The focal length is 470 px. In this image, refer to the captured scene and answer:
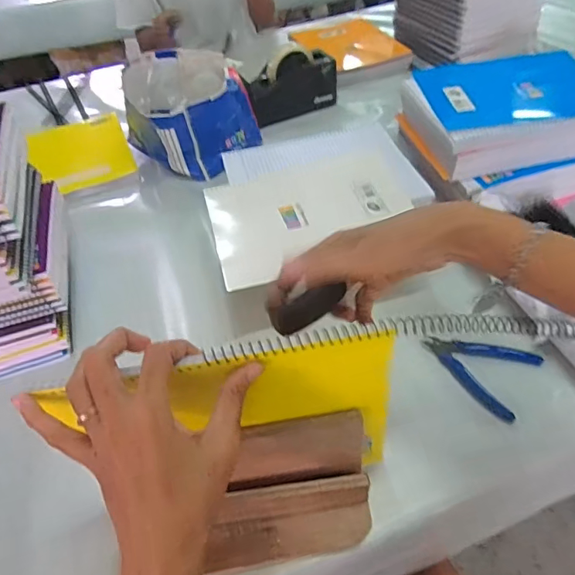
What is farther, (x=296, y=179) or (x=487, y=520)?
(x=296, y=179)

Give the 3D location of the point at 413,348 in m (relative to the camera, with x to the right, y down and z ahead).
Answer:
(0.143, 0.069, 0.532)

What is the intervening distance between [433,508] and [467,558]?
81.4 centimetres

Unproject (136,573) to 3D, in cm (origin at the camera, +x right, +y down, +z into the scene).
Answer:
(-8.5, 16.1, 26.6)

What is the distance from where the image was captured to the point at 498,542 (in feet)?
3.54

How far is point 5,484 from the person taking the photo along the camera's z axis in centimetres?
47.7

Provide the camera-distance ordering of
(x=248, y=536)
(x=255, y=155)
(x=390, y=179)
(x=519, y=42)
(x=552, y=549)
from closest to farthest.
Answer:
(x=248, y=536)
(x=390, y=179)
(x=255, y=155)
(x=519, y=42)
(x=552, y=549)

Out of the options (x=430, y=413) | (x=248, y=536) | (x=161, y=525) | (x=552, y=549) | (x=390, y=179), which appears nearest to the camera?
(x=161, y=525)

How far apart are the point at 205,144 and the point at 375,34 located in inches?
22.72

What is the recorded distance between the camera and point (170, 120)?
706mm

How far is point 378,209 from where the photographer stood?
0.59 m

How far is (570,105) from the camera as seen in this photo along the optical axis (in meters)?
0.68

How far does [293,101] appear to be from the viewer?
89.3 cm

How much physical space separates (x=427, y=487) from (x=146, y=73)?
0.73 meters

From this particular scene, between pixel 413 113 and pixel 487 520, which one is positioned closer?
pixel 487 520

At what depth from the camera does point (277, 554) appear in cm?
40.9

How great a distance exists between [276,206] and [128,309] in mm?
232

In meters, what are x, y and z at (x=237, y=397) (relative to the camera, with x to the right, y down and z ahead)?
(-0.032, 0.072, 0.306)

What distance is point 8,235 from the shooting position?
47.0 centimetres

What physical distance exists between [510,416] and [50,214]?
58.6 centimetres

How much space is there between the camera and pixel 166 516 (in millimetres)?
265

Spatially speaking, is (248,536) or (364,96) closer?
(248,536)

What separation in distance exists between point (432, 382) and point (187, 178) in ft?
1.68
